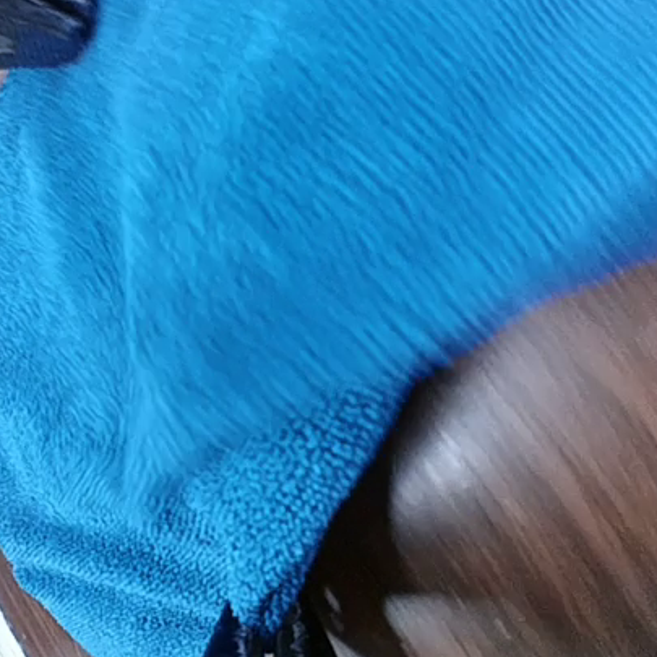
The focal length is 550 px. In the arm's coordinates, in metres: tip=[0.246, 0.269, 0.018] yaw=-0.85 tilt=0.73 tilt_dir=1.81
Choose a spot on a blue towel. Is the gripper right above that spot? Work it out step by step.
Blue towel: pixel (323, 154)
Where the gripper would land: (294, 597)
Gap right in the picture ≈ 0.015 m
Gap up in the picture ≈ 0.078 m
Picture right, in the arm's axes = (cos(yaw), sin(yaw)) = (cos(-0.85), sin(-0.85)) = (0.660, -0.751)
Picture up, in the arm's axes = (-sin(yaw), cos(yaw)) = (0.751, 0.660)
Move = gap right * picture right + gap up * picture up = 0.015 * (0.660, -0.751) + 0.078 * (0.751, 0.660) = (0.068, 0.040) m
Goal = tip + move = (0.246, 0.269) + (0.068, 0.040) = (0.314, 0.309) m
Distance to move = sqrt(0.068^2 + 0.040^2) = 0.079 m
Lined up (within 0.02 m)? 0.079 >= 0.02, so no
